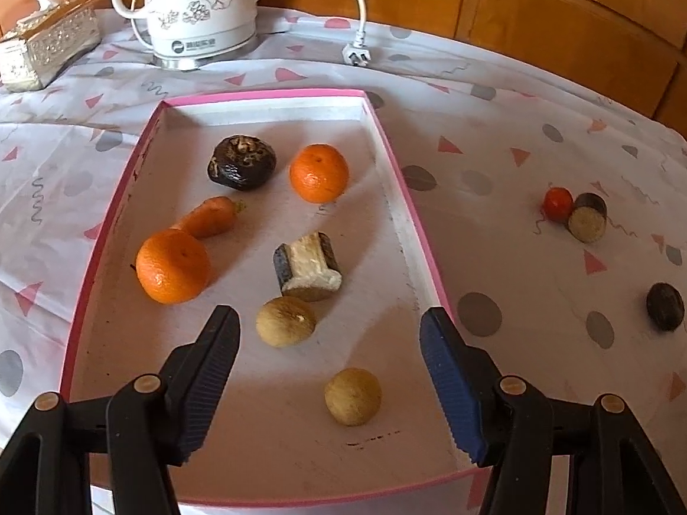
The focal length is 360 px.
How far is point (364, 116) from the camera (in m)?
0.310
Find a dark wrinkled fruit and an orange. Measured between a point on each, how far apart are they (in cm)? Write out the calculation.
Dark wrinkled fruit: pixel (244, 160), depth ≈ 24.4 cm
Orange: pixel (319, 169), depth ≈ 22.9 cm
Offset in the image plane ≈ 5.3 cm
Depth offset = 24.4 - 22.9 = 1.5 cm
Distance = sqrt(offset in the image plane^2 + depth offset^2) = sqrt(5.3^2 + 1.5^2) = 5.5 cm
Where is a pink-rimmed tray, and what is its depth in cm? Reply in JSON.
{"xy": [273, 449], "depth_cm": 14.2}
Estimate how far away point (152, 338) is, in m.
0.174
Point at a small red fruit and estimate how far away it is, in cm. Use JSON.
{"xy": [559, 201], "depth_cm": 25.7}
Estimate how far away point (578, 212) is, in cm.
25.0
